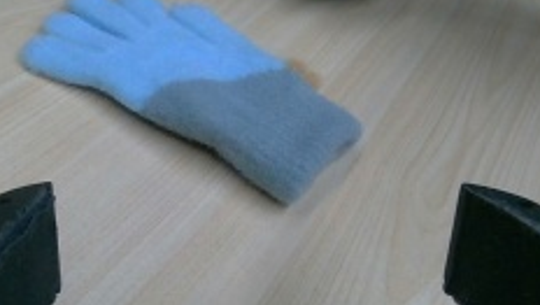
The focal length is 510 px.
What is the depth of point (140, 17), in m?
0.226
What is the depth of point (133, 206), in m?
0.170
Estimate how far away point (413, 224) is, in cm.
19.2
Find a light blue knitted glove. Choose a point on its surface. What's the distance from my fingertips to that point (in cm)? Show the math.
Where the fingertips would meet: at (252, 213), depth ≈ 11.4 cm
Light blue knitted glove: at (159, 57), depth ≈ 20.6 cm
Forward = object depth - fingertip depth = 20.6 - 11.4 = 9.2 cm
Right of the fingertips ≈ -3.0 cm
Down from the fingertips ≈ -5.7 cm
Straight-line distance = √(forward² + right² + down²) = √(9.2² + (-3.0)² + (-5.7)²) = 11.2 cm
